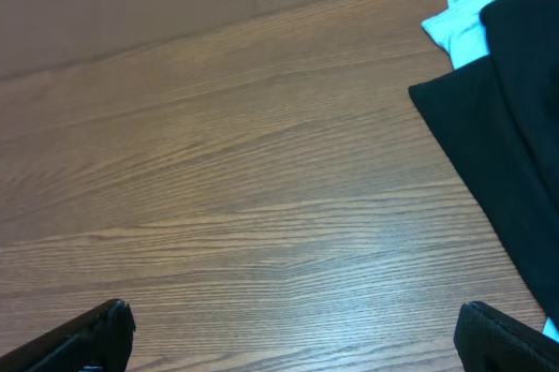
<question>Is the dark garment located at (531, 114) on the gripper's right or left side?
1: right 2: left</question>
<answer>1</answer>
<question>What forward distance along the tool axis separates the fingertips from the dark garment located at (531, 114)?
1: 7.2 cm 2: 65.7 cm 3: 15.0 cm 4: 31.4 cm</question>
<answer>4</answer>
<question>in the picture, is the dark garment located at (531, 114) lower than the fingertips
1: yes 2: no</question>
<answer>2</answer>
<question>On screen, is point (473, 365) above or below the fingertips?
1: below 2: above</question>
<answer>1</answer>
